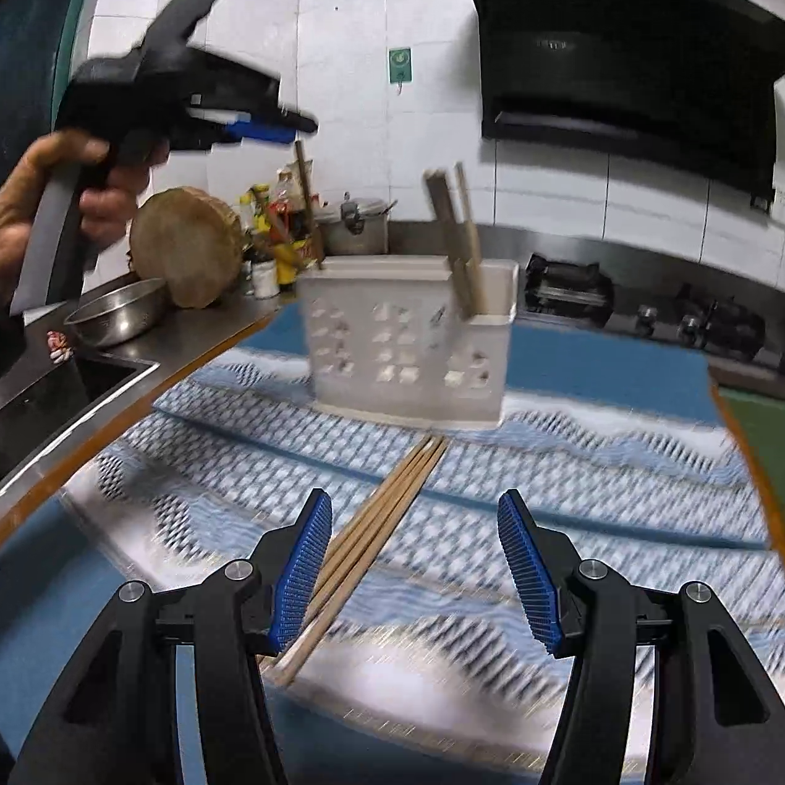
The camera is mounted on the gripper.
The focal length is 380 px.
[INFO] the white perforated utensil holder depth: 32.1 centimeters.
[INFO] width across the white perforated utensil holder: 18.7 centimeters.
